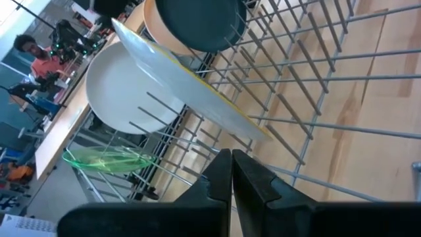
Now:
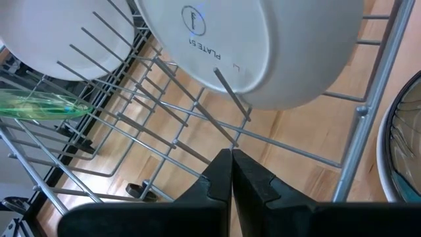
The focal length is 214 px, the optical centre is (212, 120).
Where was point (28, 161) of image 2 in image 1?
hidden
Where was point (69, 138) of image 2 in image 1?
[136, 186]
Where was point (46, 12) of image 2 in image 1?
[120, 84]
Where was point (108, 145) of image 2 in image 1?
[170, 192]
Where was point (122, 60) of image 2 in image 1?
[178, 113]
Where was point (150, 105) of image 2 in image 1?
[204, 153]
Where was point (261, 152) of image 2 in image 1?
[321, 195]
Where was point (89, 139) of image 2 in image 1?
[152, 186]
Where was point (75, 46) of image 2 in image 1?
[142, 107]
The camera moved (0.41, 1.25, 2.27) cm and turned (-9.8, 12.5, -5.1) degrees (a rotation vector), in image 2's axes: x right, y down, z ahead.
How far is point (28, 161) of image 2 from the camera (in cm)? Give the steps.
Same point in image 1: hidden, so can't triangulate
Depth by eye ≈ 19.4 cm
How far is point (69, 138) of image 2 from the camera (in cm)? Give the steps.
Same point in image 1: (136, 186)
Lens distortion: small
Corrected for the turn = (136, 186) rotated by (9.8, -12.5, 5.1) degrees = (77, 143)
Shift in x = 77 − 69 = 8 px, too small to triangulate
Depth by eye ≈ 40.1 cm
